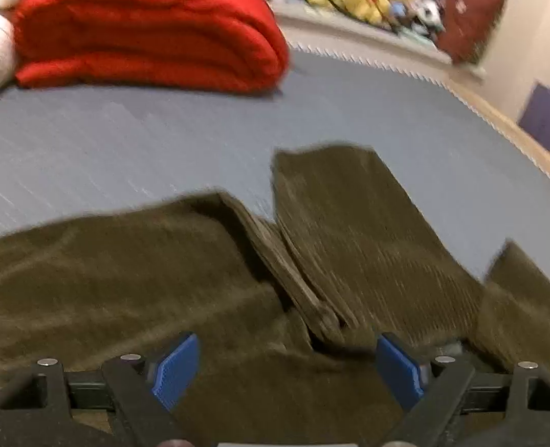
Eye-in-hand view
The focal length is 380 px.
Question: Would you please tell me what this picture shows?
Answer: A gripper with blue pads faces a crumpled dark olive-brown fabric on a grey surface, with a folded red fabric bundle and some colourful items behind it.

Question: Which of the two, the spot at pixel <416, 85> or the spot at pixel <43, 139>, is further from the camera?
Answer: The spot at pixel <416, 85>.

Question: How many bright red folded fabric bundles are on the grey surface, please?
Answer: There is one bright red folded fabric bundle.

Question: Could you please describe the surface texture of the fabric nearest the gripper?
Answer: Fine ribbed lines, like corduroy

